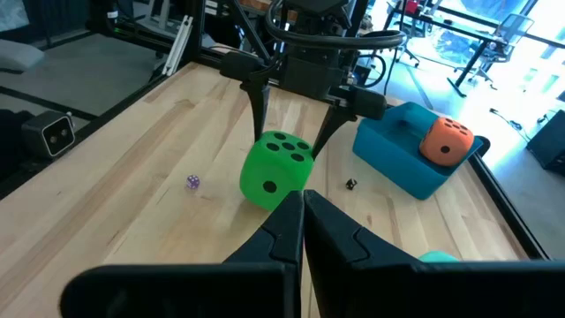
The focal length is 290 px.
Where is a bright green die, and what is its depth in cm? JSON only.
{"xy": [279, 162], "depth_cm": 33.4}
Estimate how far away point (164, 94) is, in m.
0.575
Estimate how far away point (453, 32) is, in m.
3.911
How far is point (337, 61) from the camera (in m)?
0.266
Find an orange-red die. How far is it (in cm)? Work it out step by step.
Position in the image: (446, 144)
Opposite edges: (434, 162), (460, 123)
Apparent span = sqrt((460 - 434)**2 + (162 - 123)**2) = 47 px
Real span ~ 9.6 cm
Distance = focal length * real span / apparent span = 290 * 9.6 / 47 = 59.2 cm
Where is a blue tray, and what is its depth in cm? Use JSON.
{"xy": [389, 129], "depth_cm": 70.3}
